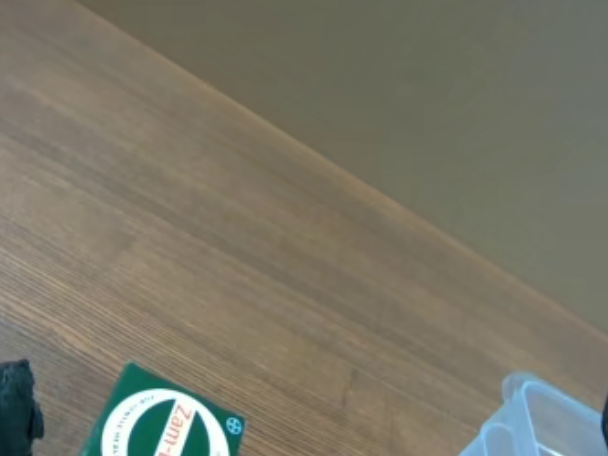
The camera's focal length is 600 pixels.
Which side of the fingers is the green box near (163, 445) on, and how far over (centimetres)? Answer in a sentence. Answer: The side offset from the fingertips to the green box near (163, 445) works out to 6.5 cm to the left.
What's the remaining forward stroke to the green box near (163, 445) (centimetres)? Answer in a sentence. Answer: The remaining forward travel before the fingers are even with the green box near (163, 445) is 9.7 cm.
